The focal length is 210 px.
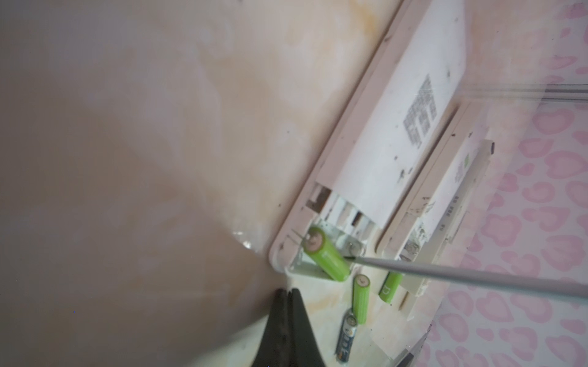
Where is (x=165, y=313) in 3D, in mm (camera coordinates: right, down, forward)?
(-37, 37, 63)

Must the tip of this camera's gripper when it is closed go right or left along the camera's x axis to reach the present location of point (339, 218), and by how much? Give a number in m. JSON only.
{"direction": "right", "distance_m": 0.022}

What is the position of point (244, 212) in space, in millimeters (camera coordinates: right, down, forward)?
(-14, 9, 69)

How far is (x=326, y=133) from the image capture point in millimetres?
81

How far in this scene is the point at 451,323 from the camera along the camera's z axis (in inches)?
25.28

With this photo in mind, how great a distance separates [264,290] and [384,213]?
0.064 metres

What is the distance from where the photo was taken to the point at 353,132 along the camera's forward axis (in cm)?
7.6

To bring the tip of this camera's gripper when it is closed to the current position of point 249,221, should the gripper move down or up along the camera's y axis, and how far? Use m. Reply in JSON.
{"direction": "up", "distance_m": 0.039}

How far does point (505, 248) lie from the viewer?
59.5 cm

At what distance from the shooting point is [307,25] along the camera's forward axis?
0.062 m

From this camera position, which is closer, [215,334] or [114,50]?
[114,50]

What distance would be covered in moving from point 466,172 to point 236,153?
0.208 metres

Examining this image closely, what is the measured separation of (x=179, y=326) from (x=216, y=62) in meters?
0.076

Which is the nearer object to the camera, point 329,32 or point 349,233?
point 329,32

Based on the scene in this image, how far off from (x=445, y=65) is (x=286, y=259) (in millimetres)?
111

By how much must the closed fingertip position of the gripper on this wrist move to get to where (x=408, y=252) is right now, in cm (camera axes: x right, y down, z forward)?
(10.3, 0.3, 7.7)

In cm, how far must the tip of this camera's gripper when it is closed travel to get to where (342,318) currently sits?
8.8

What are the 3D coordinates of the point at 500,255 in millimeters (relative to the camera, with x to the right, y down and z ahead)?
(626, 196, 598)

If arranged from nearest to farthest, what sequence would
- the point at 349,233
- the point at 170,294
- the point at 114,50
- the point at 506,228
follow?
the point at 114,50 < the point at 170,294 < the point at 349,233 < the point at 506,228

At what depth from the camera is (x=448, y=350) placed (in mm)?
634

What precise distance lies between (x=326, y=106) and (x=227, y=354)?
103 mm

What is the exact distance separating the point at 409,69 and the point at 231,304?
110 mm

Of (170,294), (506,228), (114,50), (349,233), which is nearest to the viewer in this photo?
(114,50)

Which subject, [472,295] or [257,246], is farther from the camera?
[472,295]

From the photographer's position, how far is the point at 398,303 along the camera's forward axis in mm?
257

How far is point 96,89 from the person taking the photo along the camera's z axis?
39 mm

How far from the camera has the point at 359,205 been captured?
8.3cm
